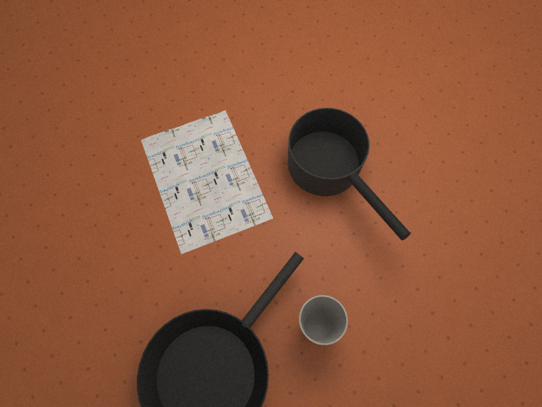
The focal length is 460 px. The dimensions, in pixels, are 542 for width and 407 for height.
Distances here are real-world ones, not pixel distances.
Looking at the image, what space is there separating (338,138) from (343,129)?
3.2 centimetres

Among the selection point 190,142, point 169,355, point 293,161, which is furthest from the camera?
point 190,142

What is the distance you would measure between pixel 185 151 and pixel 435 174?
1.881 ft

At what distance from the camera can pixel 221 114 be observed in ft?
3.591

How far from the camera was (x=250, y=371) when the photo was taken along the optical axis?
88.0 centimetres

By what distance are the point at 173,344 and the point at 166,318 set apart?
5.4 cm

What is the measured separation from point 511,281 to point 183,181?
28.71 inches

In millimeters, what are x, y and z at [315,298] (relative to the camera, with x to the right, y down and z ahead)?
(81, 173, 840)

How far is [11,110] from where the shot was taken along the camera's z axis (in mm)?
1095

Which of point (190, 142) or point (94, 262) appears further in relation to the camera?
point (190, 142)

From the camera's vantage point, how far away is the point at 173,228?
0.989m

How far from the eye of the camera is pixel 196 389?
0.868m

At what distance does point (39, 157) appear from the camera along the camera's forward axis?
1049 millimetres

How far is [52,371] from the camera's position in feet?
2.891

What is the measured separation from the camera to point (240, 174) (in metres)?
1.037

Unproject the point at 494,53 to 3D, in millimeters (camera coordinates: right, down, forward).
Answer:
(569, -381, 1168)

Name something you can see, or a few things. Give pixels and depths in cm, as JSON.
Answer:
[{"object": "cup", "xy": [323, 319], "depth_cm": 91.7}, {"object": "pot", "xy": [334, 156], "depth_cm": 105.2}, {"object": "pan", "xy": [209, 357], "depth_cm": 88.9}]
